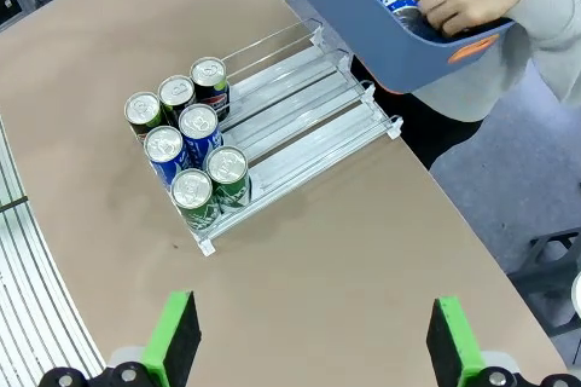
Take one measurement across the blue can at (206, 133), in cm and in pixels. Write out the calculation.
Physical span ≈ 4.5 cm
Edge pixels: (185, 141), (218, 129)
Apparent span = √((218 − 185)² + (141 − 129)²) = 35 px
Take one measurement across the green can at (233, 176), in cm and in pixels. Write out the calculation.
Physical span ≈ 4.5 cm
Edge pixels: (213, 183), (248, 171)
Apparent span = √((248 − 213)² + (183 − 171)²) = 37 px
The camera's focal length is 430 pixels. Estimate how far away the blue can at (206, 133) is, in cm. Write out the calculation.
Depth = focal length × physical span ÷ apparent span = 430 × 4.5 ÷ 35 = 55.3 cm
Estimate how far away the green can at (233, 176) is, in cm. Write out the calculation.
Depth = focal length × physical span ÷ apparent span = 430 × 4.5 ÷ 37 = 52.3 cm
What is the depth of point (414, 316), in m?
0.626
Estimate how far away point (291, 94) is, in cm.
73.2
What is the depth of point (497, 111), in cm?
185.5
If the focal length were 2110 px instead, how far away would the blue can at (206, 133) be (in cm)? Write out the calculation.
Depth = focal length × physical span ÷ apparent span = 2110 × 4.5 ÷ 35 = 271.3 cm
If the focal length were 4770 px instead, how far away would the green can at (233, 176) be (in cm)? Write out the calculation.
Depth = focal length × physical span ÷ apparent span = 4770 × 4.5 ÷ 37 = 580.1 cm
